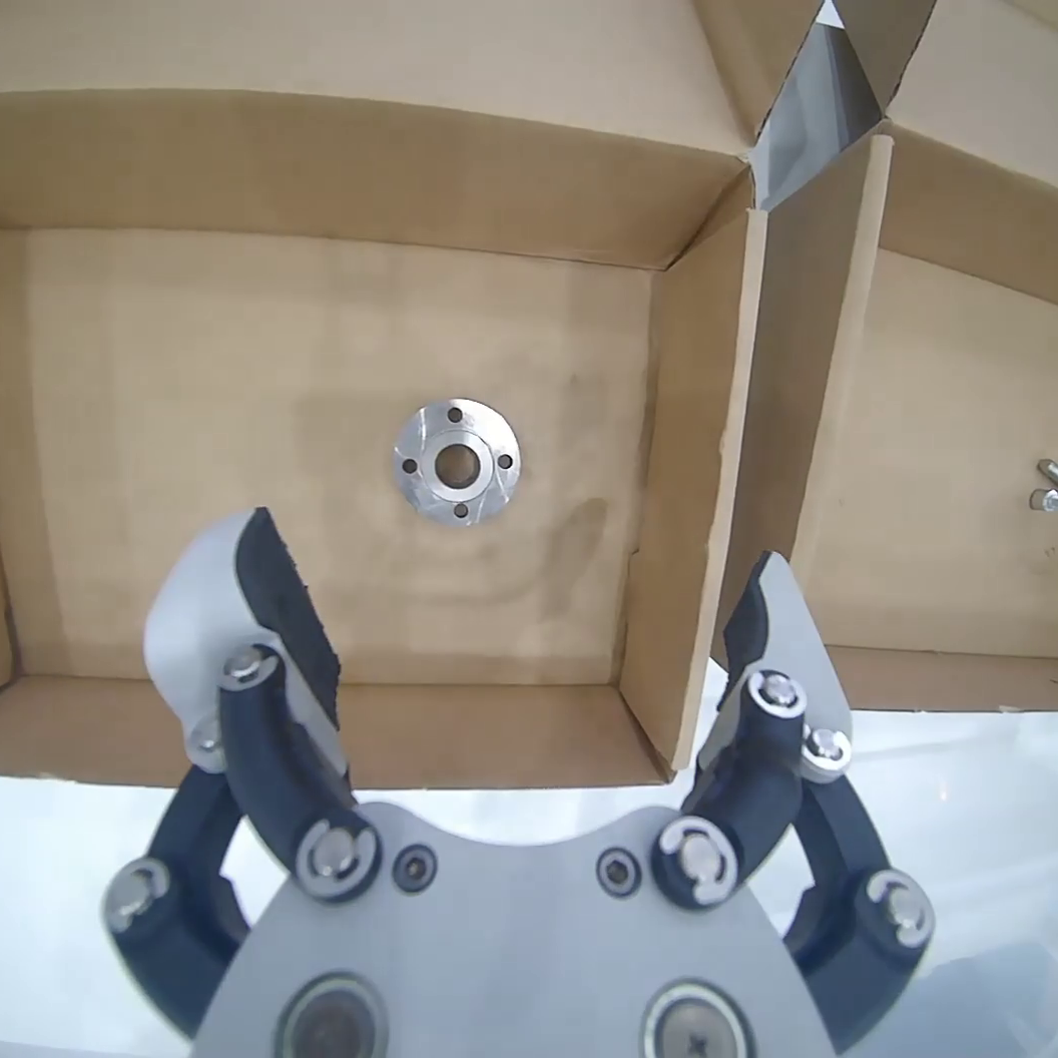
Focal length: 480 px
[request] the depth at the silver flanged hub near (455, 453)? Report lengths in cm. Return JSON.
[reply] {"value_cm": 20.8}
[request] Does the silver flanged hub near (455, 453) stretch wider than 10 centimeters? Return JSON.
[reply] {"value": false}
